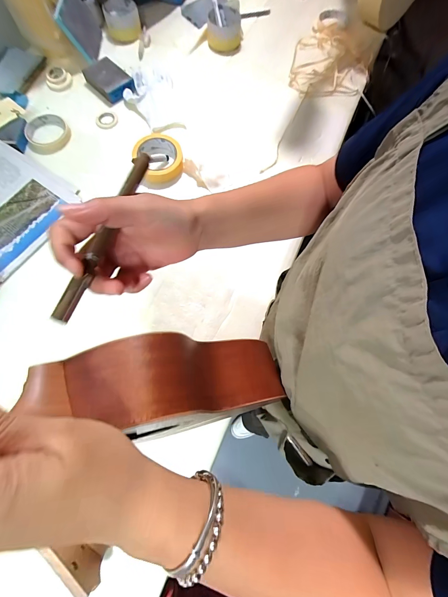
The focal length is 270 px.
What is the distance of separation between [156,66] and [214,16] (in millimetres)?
167

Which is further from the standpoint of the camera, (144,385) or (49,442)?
(144,385)

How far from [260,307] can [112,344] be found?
1.097 ft

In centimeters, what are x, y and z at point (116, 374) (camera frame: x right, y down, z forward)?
(-7.2, 5.1, 18.1)

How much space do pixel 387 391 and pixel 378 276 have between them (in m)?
0.07

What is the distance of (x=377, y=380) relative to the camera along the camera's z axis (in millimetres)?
156

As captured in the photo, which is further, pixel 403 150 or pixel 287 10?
pixel 287 10

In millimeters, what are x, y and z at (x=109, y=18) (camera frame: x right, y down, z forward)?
(-272, -664, 641)

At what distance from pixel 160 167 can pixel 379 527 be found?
2.090ft

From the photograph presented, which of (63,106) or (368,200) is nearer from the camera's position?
(368,200)

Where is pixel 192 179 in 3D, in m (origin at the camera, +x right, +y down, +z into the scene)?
(-0.066, -0.249, 0.565)

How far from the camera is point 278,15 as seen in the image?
2.247 ft

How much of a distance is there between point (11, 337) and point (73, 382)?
15.85 inches

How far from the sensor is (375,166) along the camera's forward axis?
19.7 cm

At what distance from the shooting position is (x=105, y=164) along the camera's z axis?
56.4cm

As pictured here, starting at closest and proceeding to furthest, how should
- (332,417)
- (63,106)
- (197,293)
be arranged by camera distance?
(332,417) → (197,293) → (63,106)

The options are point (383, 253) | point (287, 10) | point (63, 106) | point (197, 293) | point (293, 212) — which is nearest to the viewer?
point (383, 253)

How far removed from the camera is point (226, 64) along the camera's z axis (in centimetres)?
64.0

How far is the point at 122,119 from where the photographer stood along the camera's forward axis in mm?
597

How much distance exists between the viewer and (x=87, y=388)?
7.03 inches

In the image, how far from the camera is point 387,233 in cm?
16.2

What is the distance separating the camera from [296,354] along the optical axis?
0.30m

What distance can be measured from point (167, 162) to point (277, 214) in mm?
385
